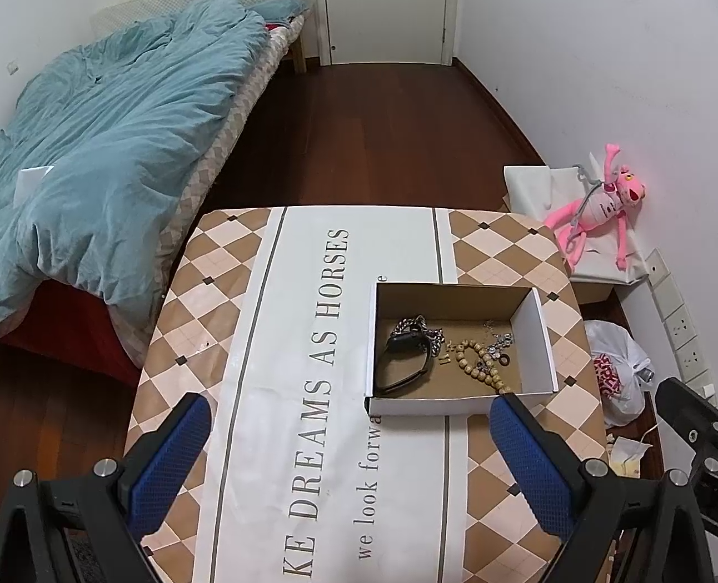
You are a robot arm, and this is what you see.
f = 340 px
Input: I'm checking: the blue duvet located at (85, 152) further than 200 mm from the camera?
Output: Yes
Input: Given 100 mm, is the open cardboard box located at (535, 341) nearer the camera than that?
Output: No
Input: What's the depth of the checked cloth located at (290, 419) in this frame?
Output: 335 mm
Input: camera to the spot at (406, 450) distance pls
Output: 315 mm
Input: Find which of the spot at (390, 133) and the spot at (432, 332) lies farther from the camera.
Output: The spot at (390, 133)
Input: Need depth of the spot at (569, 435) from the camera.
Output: 308 mm
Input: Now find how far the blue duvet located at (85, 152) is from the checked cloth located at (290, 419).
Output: 510 mm
